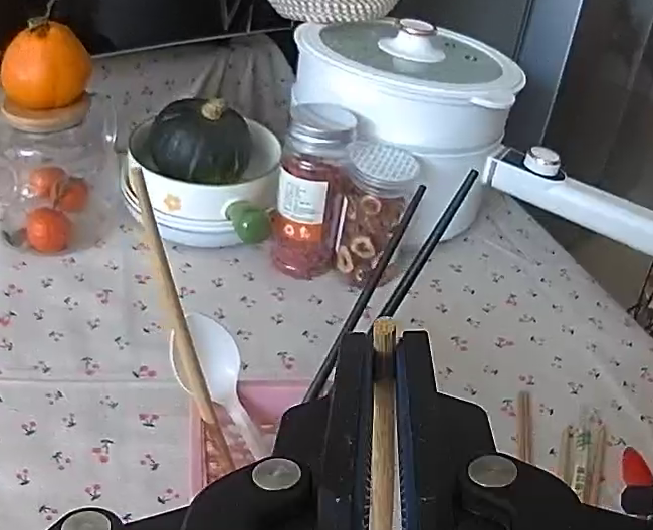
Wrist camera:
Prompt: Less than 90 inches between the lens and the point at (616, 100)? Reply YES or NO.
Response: YES.

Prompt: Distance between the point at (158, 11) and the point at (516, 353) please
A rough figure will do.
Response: 21 inches.

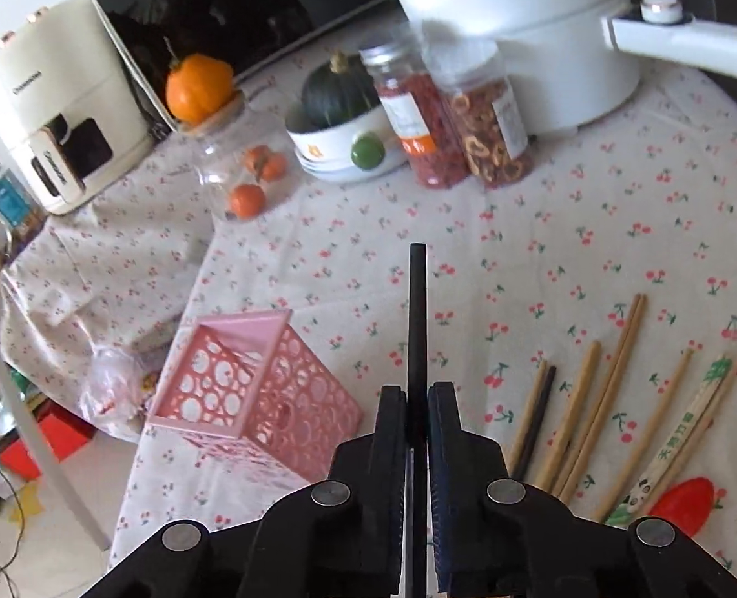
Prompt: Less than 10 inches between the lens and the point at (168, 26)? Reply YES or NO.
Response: NO.

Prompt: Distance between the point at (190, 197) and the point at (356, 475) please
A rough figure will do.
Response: 27 inches.

